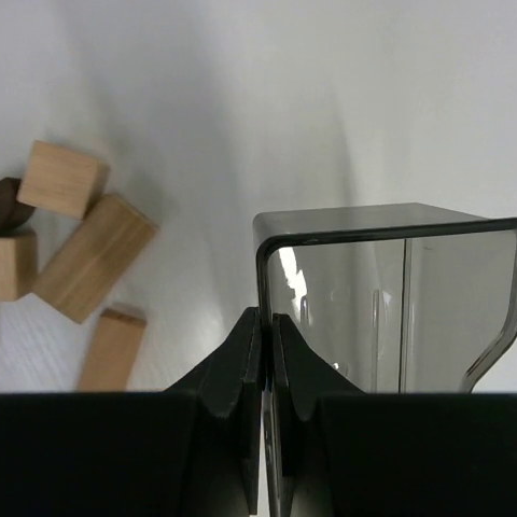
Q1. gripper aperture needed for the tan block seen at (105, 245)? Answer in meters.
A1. 0.029 m

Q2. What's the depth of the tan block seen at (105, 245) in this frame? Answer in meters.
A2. 0.207 m

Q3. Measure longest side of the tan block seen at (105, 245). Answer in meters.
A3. 0.063 m

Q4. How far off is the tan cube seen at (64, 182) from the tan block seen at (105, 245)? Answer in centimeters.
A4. 3.4 cm

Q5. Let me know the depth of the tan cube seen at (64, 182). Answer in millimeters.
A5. 194 mm

